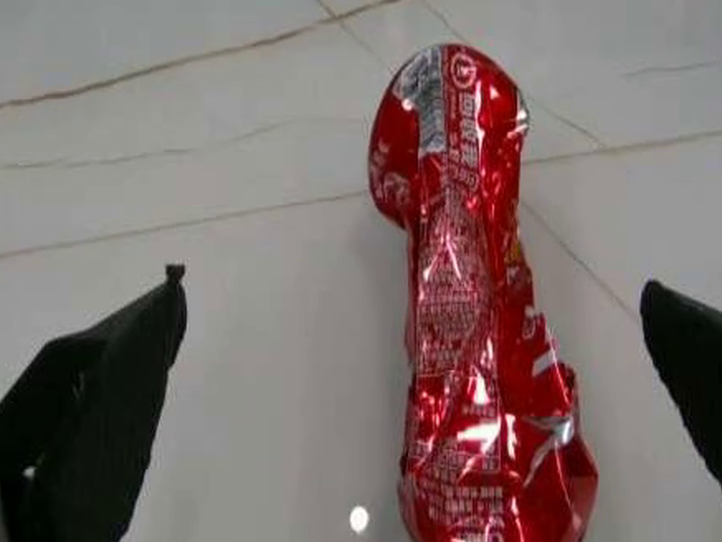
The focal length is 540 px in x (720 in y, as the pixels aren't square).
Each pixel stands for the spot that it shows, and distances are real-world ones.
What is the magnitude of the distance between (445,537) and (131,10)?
0.31 metres

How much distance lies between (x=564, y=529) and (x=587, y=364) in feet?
0.20

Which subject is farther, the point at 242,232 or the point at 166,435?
the point at 242,232

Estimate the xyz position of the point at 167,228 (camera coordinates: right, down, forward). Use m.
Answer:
(-0.084, -0.014, 0.232)

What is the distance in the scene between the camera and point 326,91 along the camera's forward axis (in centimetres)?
26.4

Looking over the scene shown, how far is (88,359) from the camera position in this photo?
8.5 centimetres

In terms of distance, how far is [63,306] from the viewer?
0.715 ft

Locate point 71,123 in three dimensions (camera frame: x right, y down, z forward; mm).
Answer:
(-153, -59, 281)

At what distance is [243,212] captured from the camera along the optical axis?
0.23 metres

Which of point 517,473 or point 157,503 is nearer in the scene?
point 517,473

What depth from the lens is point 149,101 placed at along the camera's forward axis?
0.921ft

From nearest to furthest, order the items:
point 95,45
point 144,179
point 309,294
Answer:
1. point 309,294
2. point 144,179
3. point 95,45

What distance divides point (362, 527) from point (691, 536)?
92 millimetres

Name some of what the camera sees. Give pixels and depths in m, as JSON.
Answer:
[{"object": "red wrapper", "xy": [470, 334], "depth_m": 0.144}]

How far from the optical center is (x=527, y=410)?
133mm

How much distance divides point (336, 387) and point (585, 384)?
8.2 cm

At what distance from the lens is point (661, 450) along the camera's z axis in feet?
0.52

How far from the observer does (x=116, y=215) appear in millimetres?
241
